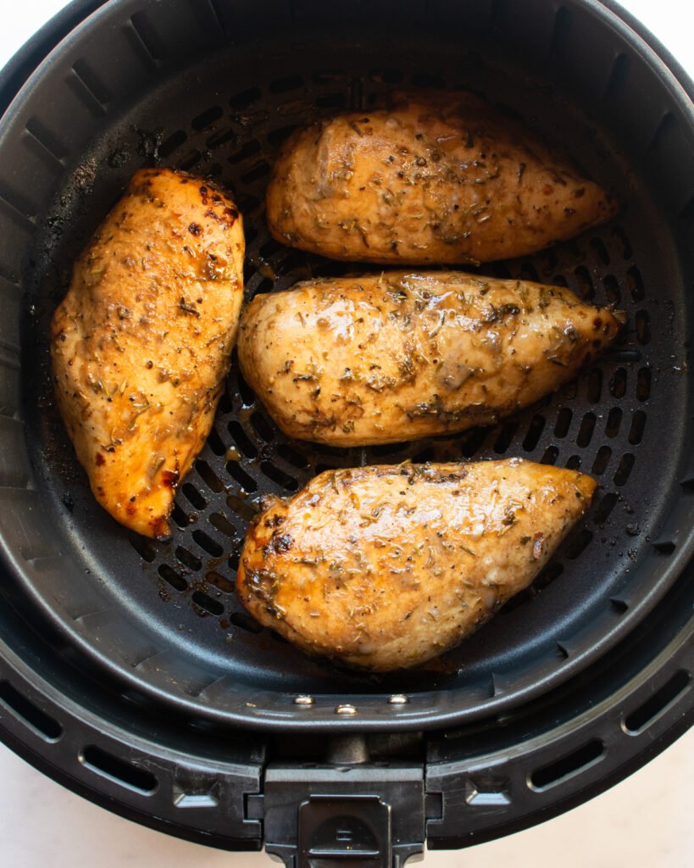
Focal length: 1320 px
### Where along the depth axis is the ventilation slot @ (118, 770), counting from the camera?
0.443 m

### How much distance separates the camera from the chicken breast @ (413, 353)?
0.481 m

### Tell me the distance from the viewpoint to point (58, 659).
0.452 m

